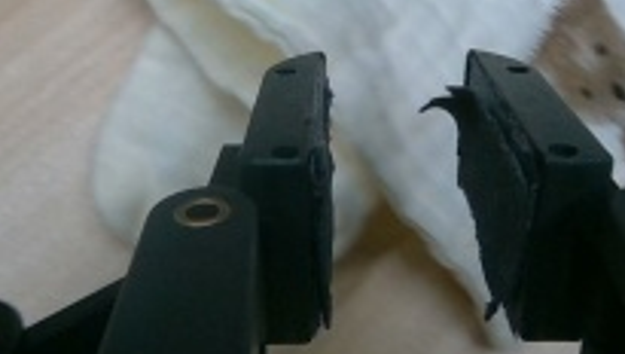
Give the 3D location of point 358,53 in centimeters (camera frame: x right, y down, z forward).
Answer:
(1.0, -2.6, 13.8)

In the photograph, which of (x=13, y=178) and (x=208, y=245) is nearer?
(x=208, y=245)

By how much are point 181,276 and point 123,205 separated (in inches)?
3.05

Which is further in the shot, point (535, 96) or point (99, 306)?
point (535, 96)

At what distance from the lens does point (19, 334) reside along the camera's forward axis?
0.209 ft

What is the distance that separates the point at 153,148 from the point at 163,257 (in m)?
0.08

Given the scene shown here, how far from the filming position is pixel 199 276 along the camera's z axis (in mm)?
67

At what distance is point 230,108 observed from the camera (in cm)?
14.5

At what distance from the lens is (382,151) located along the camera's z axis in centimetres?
13.2

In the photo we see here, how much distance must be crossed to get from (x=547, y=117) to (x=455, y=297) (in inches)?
2.43

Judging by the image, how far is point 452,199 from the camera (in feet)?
0.45

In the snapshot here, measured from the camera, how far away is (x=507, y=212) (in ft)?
0.28

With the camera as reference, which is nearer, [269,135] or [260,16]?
[269,135]

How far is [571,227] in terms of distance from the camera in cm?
7.7

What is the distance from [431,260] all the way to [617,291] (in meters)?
0.07

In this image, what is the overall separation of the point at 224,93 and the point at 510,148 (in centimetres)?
7.8

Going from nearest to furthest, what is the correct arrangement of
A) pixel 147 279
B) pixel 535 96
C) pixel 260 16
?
pixel 147 279, pixel 535 96, pixel 260 16

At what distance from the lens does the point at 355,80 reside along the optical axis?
0.438 feet

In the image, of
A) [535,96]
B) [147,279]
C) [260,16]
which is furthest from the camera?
[260,16]

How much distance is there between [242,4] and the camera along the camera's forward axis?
13.0cm

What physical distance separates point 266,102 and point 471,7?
0.263ft

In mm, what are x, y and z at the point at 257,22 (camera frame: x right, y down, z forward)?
(-11, -31, 130)

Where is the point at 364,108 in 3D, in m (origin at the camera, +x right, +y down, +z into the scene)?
(0.010, -0.014, 0.132)
